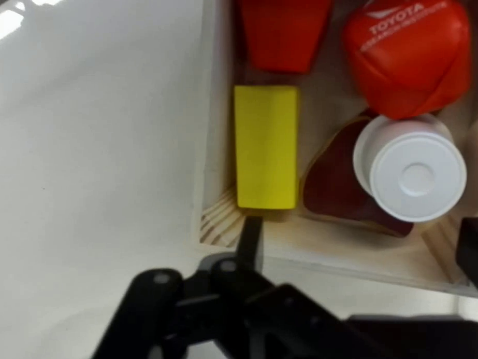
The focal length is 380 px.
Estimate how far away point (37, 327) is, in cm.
27.1
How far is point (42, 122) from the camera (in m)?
0.233
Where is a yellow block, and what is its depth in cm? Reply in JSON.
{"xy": [265, 148], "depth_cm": 17.8}
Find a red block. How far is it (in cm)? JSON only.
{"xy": [285, 34], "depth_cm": 16.0}
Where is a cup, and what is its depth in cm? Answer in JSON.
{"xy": [418, 178], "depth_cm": 15.0}
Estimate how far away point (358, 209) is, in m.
0.195
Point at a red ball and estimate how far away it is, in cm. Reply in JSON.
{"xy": [410, 61], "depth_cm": 14.9}
